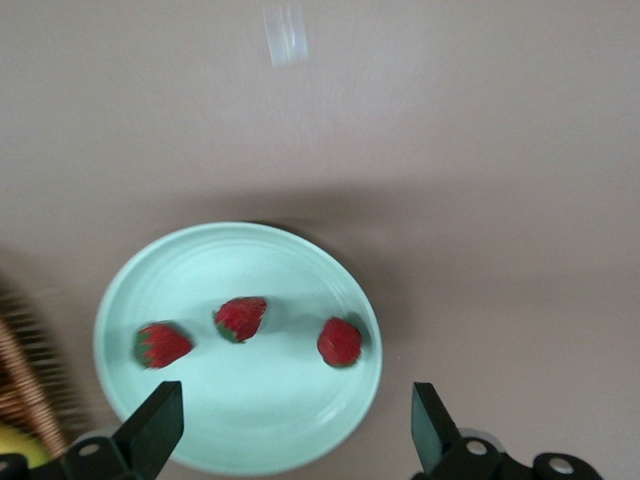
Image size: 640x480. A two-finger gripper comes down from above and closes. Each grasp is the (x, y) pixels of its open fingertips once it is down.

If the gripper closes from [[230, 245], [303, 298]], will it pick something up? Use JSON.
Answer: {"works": false, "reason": "misses"}

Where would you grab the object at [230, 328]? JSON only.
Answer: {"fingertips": [[206, 298], [274, 327]]}

